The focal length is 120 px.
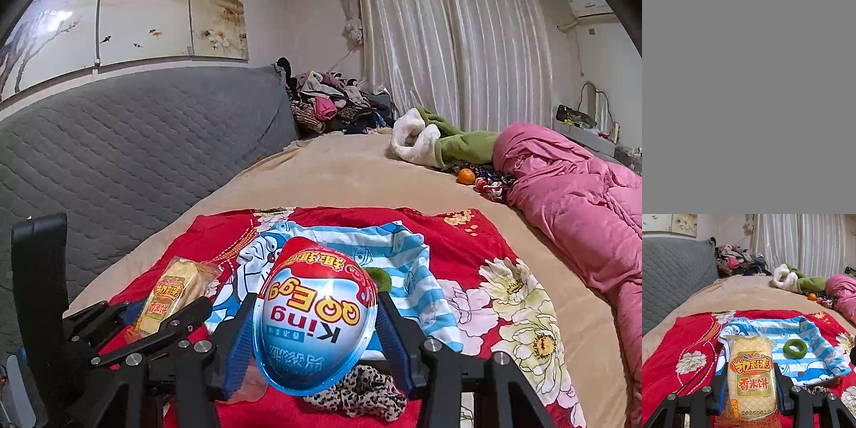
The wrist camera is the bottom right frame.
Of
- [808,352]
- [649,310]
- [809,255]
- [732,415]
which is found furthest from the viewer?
[809,255]

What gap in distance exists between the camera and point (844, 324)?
0.515 metres

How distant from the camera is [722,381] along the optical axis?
83mm

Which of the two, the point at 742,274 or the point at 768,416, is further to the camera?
the point at 742,274

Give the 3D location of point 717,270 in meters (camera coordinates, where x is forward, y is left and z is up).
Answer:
(1.607, 0.448, 0.731)

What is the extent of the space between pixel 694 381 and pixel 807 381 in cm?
27.4

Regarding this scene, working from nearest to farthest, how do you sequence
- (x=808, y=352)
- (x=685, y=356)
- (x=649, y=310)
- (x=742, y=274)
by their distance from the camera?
(x=685, y=356) → (x=808, y=352) → (x=649, y=310) → (x=742, y=274)

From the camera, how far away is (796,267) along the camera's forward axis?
7.462 ft

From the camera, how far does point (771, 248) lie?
216.5 centimetres

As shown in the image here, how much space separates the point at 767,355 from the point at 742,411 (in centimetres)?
5.2

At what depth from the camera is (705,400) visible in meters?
0.063

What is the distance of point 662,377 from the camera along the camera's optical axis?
0.803 ft

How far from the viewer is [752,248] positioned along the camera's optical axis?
2257 millimetres

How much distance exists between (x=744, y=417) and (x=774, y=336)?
0.362m

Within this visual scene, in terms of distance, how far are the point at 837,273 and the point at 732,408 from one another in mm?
3303

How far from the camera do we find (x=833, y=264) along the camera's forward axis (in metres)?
2.133

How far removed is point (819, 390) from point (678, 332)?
19.93 inches

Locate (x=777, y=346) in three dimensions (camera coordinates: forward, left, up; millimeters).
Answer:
(374, -93, -79)

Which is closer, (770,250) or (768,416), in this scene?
(768,416)

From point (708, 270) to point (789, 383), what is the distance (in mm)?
1501

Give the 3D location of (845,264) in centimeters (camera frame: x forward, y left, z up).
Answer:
(205.2, -234.4, 149.0)

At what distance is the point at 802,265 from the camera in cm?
224.1

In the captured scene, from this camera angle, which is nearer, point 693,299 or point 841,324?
point 841,324
